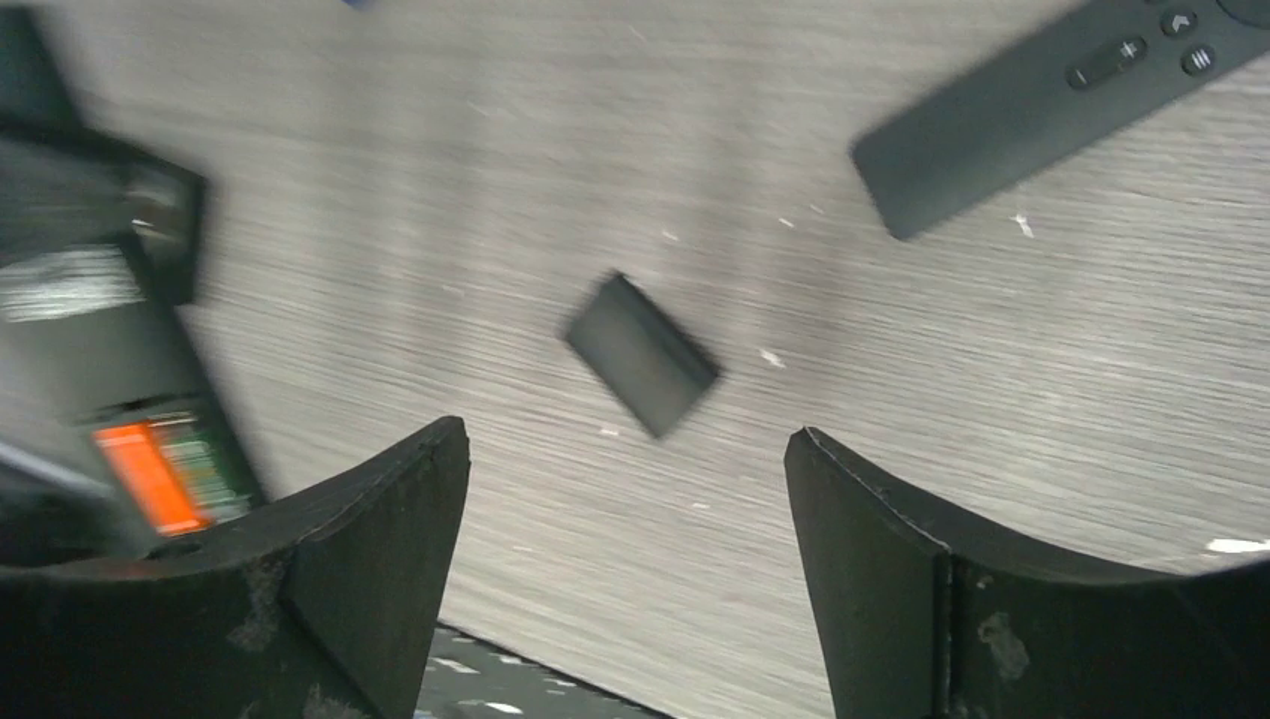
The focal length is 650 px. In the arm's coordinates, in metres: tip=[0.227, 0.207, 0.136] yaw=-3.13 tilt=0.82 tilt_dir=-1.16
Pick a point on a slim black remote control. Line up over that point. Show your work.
Slim black remote control: at (1126, 53)
Where the gripper would land: (743, 367)
Gap right in the image ~ 0.113 m
Gap up in the image ~ 0.100 m
Image right, in the arm's axes = (cos(yaw), sin(yaw)) = (cos(-3.13), sin(-3.13)) = (-1.000, -0.012)
Image up, in the arm's axes = (-sin(yaw), cos(yaw)) = (0.012, -1.000)
Move = gap right * image right + gap up * image up = 0.113 * (-1.000, -0.012) + 0.100 * (0.012, -1.000) = (-0.112, -0.101) m
New position = tip + move = (0.227, 0.207) + (-0.112, -0.101) = (0.115, 0.106) m
Length of the move = sqrt((-0.112)**2 + (-0.101)**2) = 0.151 m
Lined up before moving (within 0.02 m)? 0.151 >= 0.02, so no
